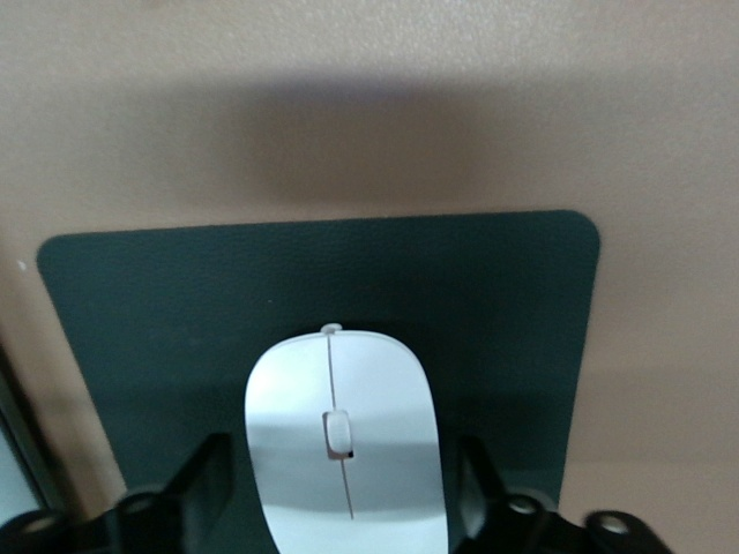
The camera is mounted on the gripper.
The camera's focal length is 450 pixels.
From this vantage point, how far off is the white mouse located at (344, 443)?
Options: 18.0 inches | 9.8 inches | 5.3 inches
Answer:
5.3 inches
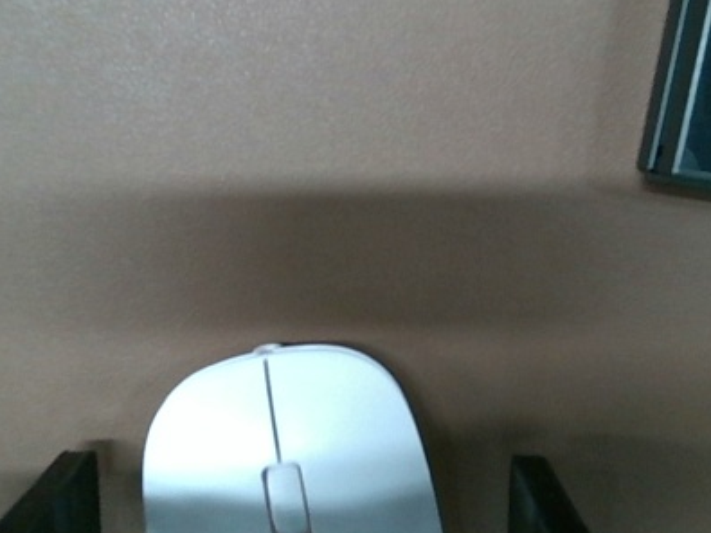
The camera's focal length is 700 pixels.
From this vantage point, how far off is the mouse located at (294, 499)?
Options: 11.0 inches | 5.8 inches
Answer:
5.8 inches
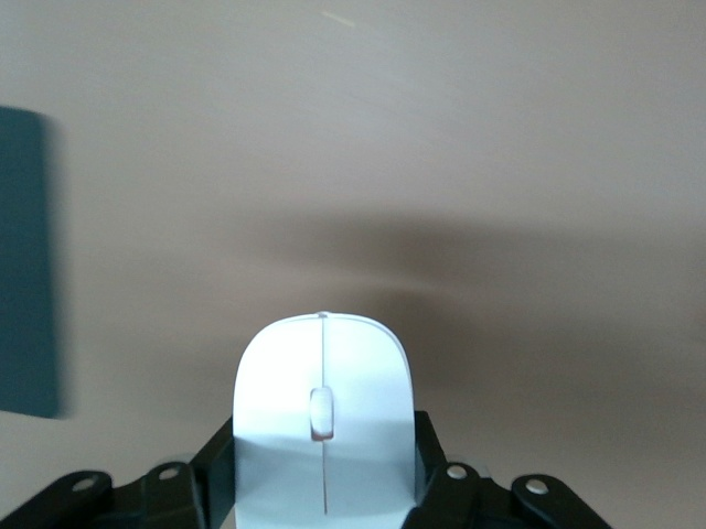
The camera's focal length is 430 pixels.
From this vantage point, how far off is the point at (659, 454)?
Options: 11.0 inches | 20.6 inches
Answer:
11.0 inches
